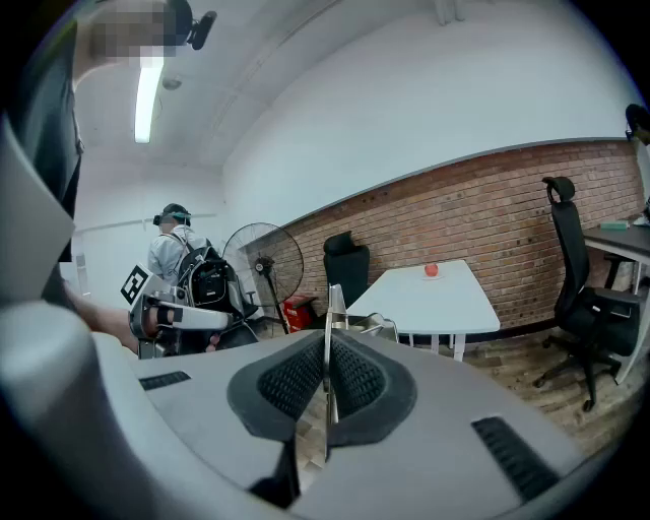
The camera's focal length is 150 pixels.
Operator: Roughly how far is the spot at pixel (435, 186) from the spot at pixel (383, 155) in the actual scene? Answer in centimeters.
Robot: 45
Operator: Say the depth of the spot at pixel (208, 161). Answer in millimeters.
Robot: 2333
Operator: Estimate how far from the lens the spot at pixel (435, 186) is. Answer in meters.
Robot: 0.94
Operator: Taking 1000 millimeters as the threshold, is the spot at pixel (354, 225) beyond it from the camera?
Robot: Yes.
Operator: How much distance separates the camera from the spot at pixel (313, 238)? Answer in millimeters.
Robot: 1731
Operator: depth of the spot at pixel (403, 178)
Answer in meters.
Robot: 1.00
